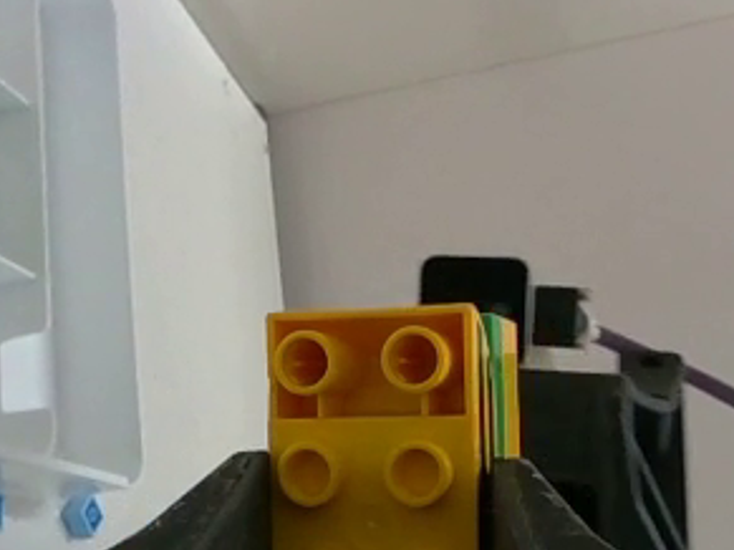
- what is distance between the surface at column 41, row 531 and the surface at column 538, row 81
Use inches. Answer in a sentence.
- The 3D distance between the surface at column 41, row 531 and the surface at column 538, row 81 comes to 26.6 in.
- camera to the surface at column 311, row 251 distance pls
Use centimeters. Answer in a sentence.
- Looking through the camera, the surface at column 311, row 251 is about 96.2 cm away.
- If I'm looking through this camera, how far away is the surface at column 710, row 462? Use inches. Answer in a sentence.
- Seen from the camera, the surface at column 710, row 462 lies at a depth of 32.1 in.
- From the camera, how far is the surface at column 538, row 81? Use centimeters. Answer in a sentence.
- Seen from the camera, the surface at column 538, row 81 lies at a depth of 96.3 cm.
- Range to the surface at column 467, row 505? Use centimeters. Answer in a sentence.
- The range from the camera to the surface at column 467, row 505 is 13.5 cm.
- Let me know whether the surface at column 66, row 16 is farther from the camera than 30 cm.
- Yes
